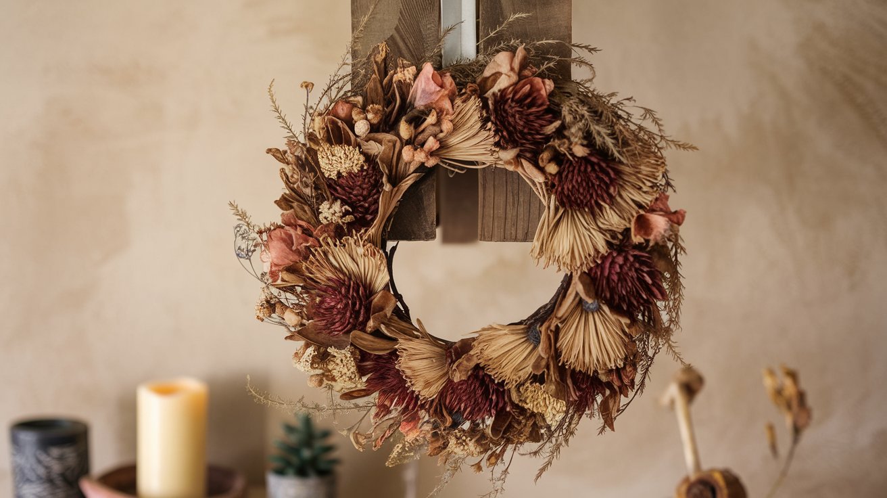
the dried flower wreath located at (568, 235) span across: 39.4 cm
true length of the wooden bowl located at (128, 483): 18.6 cm
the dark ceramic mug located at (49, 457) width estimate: 8.9 cm
